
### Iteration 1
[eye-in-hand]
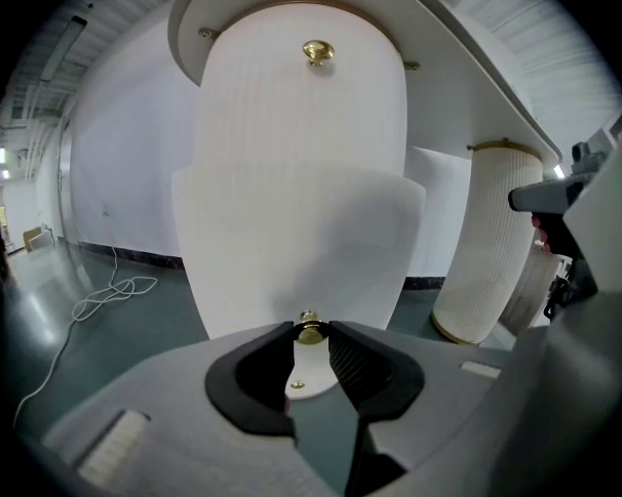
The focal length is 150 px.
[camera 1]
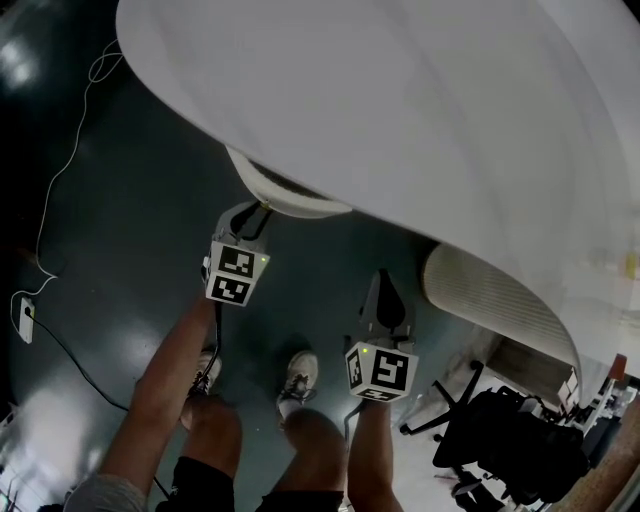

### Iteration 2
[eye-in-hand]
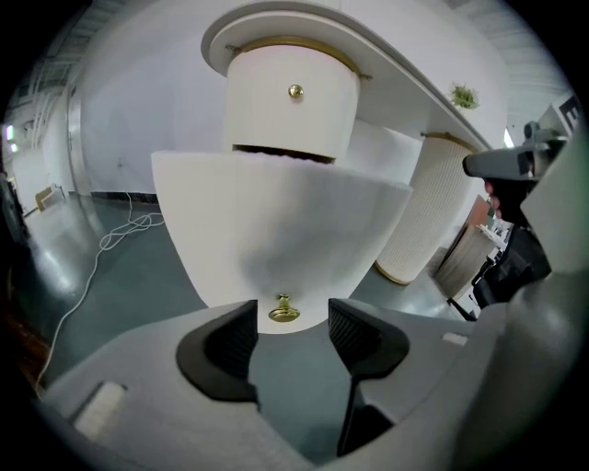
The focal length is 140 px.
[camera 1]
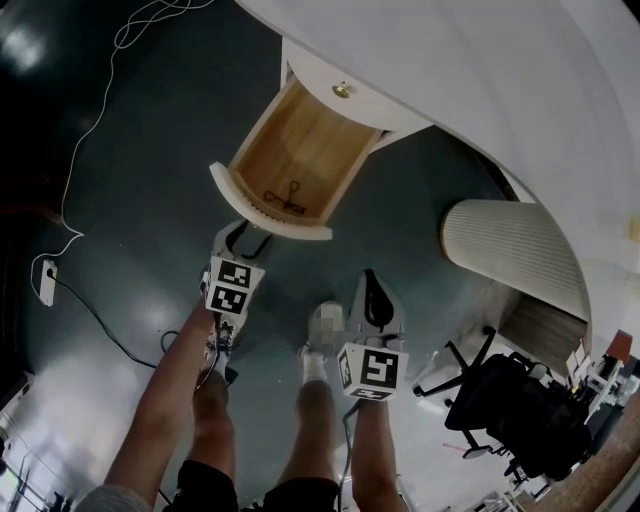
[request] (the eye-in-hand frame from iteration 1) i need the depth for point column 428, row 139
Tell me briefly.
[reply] Around 54.9 cm.
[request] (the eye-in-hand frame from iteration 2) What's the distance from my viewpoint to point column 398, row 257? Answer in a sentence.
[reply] The camera is 60.6 cm from point column 398, row 257.
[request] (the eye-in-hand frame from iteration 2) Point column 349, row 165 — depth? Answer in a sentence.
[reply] It's 74.2 cm away.
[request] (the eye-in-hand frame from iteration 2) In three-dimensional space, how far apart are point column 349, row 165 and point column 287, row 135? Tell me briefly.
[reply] About 63.8 cm apart.
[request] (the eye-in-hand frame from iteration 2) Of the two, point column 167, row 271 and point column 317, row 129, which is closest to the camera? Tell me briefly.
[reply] Point column 317, row 129, I think.
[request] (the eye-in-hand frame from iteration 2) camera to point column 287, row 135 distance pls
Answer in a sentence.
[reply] I'd say 24.7 cm.
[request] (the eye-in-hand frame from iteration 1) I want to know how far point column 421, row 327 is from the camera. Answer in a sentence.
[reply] It's about 53.8 cm away.
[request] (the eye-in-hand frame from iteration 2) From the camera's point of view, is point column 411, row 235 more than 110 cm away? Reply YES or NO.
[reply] NO
